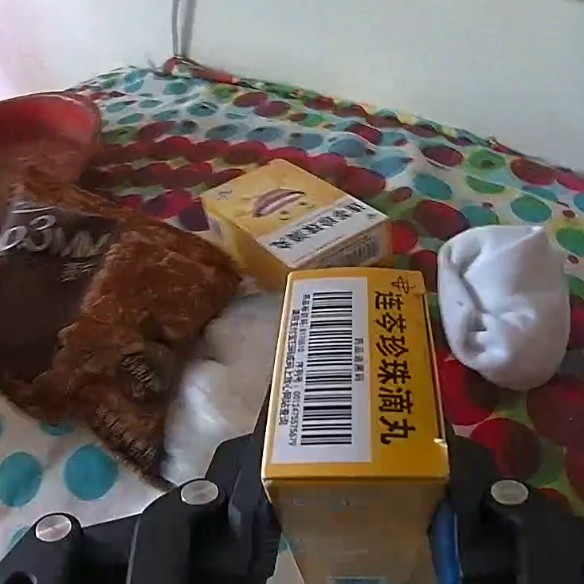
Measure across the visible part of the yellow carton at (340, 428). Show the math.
Real size ≈ 3.0 cm
Edge pixels: (268, 428), (443, 428)
Apparent size = 443 − 268 = 175 px
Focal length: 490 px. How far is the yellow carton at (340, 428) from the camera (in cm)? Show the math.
Distance from the camera = focal length × real size ÷ apparent size = 490 × 3.0 ÷ 175 = 8.4 cm
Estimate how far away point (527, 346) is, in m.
0.16
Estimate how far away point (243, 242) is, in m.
0.21
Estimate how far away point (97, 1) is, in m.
0.47
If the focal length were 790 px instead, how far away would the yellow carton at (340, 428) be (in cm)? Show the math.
Distance from the camera = focal length × real size ÷ apparent size = 790 × 3.0 ÷ 175 = 13.5 cm
